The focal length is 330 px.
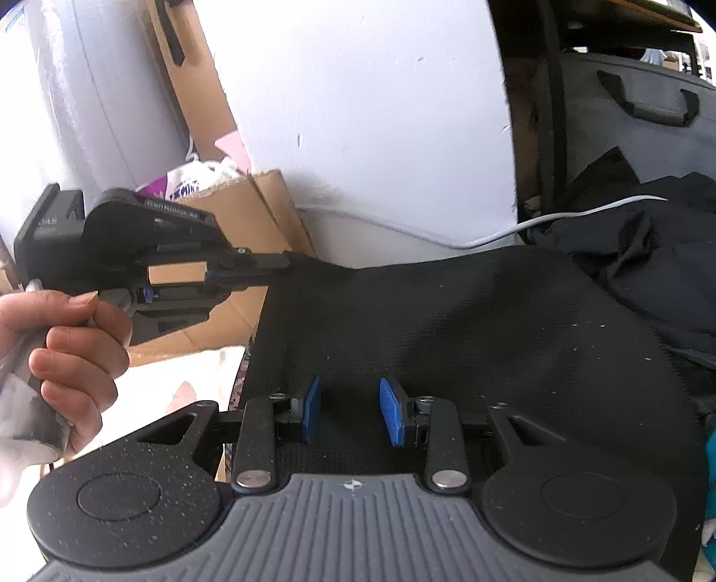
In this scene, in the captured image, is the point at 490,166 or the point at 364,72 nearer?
the point at 364,72

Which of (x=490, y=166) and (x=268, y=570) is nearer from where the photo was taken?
(x=268, y=570)

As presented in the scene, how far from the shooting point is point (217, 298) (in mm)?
223

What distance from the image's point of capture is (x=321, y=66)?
0.22 m

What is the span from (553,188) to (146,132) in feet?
2.31

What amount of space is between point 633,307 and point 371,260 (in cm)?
25.3

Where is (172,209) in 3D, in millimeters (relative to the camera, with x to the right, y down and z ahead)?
(-106, -55, 165)

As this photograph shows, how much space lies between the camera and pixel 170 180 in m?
0.36

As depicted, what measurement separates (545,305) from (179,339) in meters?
0.44

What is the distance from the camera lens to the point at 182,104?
1.645 ft

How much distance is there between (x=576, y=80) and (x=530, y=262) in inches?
13.34

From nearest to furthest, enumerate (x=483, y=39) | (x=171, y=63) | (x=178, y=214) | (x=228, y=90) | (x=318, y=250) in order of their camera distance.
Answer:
(x=178, y=214), (x=483, y=39), (x=228, y=90), (x=318, y=250), (x=171, y=63)

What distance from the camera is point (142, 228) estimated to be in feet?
0.52

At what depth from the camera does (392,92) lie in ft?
0.75

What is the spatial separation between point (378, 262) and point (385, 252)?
0.01m

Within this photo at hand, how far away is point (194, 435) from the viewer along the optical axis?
0.07m

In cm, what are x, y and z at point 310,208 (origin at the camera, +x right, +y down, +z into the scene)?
(-4.2, -8.9, 29.4)

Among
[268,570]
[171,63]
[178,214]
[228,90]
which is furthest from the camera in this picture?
[171,63]

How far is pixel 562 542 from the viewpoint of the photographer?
0.04 metres

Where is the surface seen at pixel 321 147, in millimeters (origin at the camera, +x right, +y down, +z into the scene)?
(-31, -136, 263)

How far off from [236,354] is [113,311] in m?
0.23

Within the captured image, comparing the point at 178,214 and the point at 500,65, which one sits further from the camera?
the point at 500,65

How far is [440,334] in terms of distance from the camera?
192 mm
